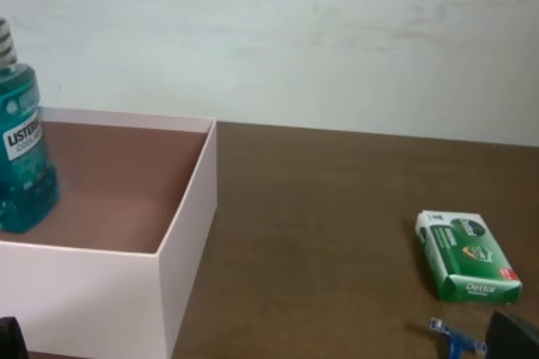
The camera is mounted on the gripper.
Q: Reading this photo left to right like a line of text, which comes first, the teal mouthwash bottle at pixel (0,93) or the green packet at pixel (470,268)?
A: The teal mouthwash bottle
Q: Answer false or true: the teal mouthwash bottle at pixel (0,93) is to the left of the green packet at pixel (470,268).
A: True
Q: If this photo were flipped upside down, would the green packet at pixel (470,268) appear above the teal mouthwash bottle at pixel (0,93)?
A: Yes
